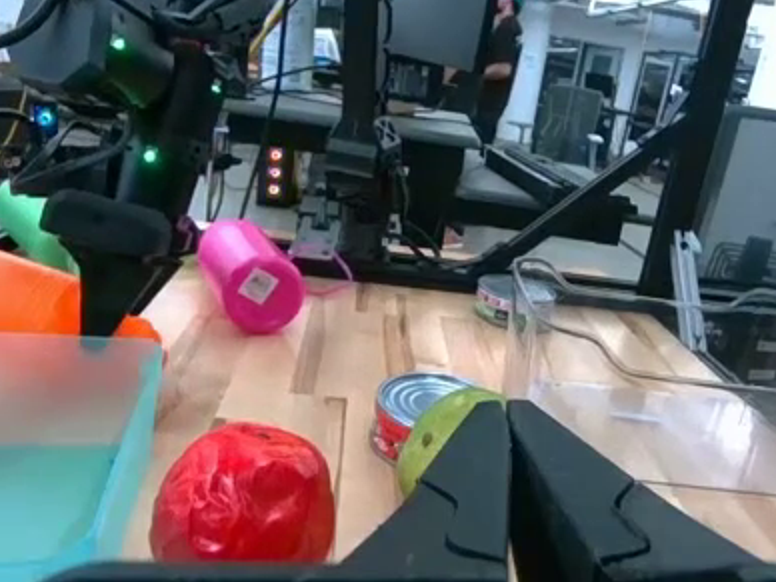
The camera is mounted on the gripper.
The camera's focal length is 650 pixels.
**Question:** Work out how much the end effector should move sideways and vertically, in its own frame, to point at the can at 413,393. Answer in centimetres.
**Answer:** 3.5 centimetres to the left / 14.7 centimetres down

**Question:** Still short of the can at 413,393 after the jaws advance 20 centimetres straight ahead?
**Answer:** yes

